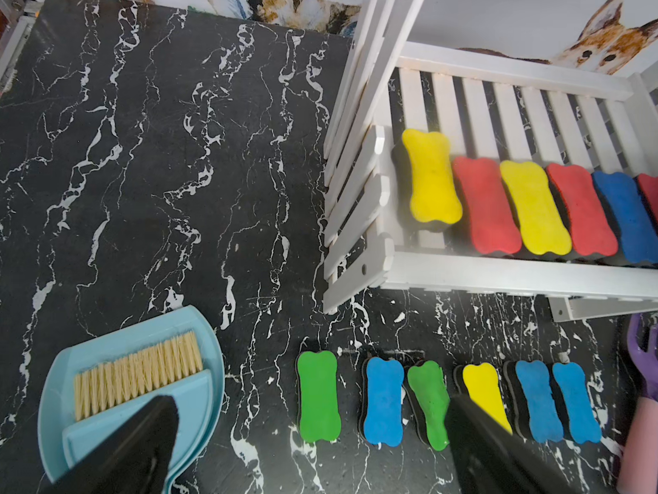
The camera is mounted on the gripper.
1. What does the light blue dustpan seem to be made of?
It seems to be made of plastic.
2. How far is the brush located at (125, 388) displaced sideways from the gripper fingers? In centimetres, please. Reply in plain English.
With respect to the gripper tips, the lateral displacement of the brush located at (125, 388) is 16.6 centimeters left.
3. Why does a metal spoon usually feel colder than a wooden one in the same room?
Metal conducts heat away from your hand faster than wood does.
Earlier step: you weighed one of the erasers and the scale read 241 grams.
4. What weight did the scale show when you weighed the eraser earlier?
The scale showed 241 grams.
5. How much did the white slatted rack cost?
I can't tell its price
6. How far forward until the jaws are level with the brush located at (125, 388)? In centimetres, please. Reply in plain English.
The forward distance from the fingertips along the gripper's pointing direction to the brush located at (125, 388) is 11.1 centimeters.
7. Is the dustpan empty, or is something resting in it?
A brush is resting in it
